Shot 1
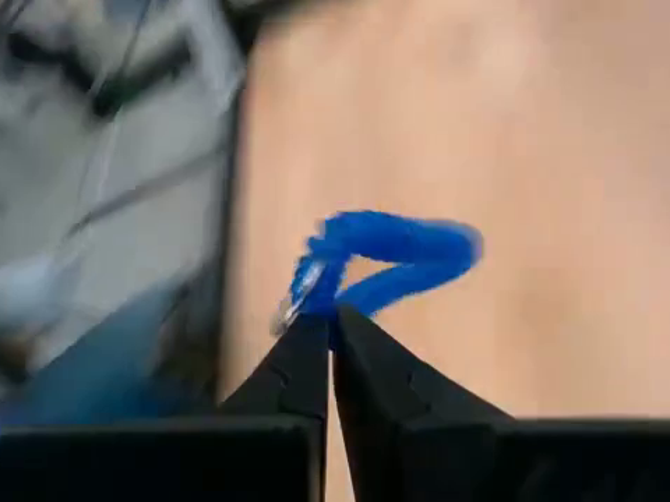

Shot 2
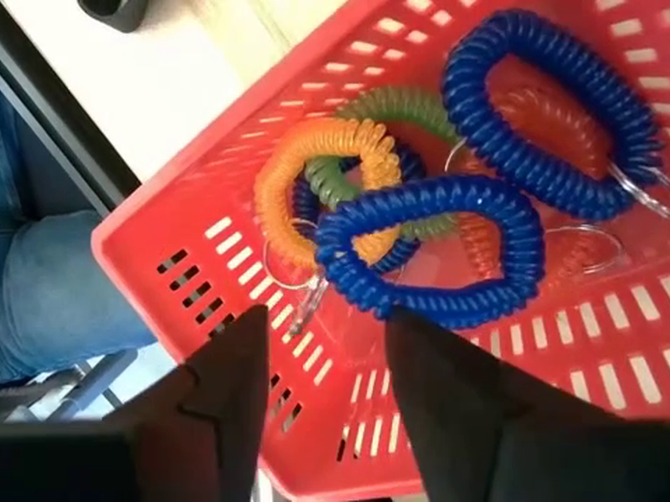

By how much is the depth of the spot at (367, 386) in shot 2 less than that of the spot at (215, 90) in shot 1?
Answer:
0.339m
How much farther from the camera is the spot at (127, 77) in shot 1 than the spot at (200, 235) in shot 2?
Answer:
0.473m
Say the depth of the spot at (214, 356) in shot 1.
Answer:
0.326m
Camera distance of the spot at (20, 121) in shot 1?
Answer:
3.140m
